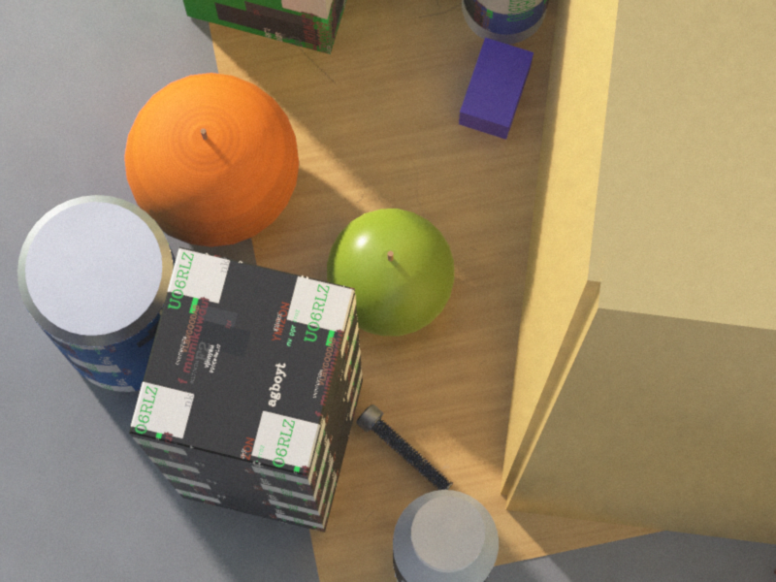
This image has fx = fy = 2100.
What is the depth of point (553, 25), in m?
1.040
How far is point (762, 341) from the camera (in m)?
0.554
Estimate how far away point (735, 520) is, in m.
0.918
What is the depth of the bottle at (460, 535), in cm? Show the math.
Real size ≈ 4.4 cm
Endpoints: (393, 535), (498, 535)
Size in the image = 498 - 393 = 105 px
Depth = focal length * real size / size in the image = 2100 * 4.4 / 105 = 88.0 cm
